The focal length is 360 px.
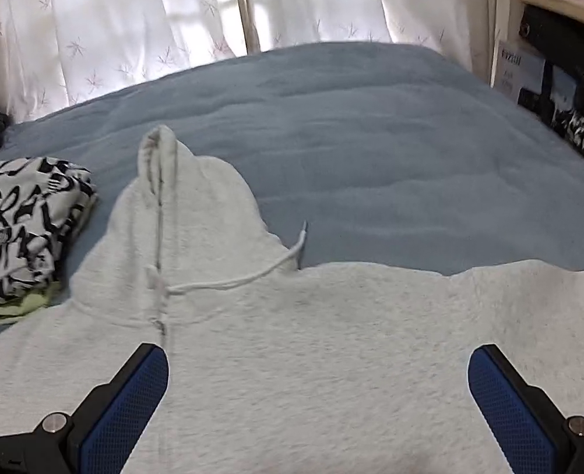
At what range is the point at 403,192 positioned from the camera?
0.48 m

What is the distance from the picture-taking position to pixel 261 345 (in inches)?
12.89

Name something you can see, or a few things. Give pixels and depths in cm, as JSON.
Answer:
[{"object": "light grey zip-up hoodie", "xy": [316, 376], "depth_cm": 30.0}, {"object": "folded black-and-white patterned garment", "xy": [16, 230], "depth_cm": 42.7}, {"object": "blue bed", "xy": [375, 143], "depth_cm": 57.2}]

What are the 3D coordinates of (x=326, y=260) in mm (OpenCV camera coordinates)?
(38, 27, 405)

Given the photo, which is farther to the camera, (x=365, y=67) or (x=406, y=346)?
(x=365, y=67)

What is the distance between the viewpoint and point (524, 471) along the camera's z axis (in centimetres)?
6.1

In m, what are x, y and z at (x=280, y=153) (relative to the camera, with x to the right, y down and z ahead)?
(-0.020, -0.135, 0.575)

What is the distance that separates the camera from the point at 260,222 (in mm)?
421

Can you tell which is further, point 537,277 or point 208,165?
point 208,165

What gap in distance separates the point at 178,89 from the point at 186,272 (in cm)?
69.3

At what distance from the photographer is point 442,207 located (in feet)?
1.48

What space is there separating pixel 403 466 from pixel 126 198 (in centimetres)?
47.6

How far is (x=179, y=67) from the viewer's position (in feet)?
3.56

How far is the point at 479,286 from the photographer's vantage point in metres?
0.34

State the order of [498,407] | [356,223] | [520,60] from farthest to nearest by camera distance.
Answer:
1. [520,60]
2. [356,223]
3. [498,407]

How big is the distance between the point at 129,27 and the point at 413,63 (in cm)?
87.9

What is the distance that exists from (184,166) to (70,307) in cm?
24.9

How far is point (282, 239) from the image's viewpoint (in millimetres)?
436
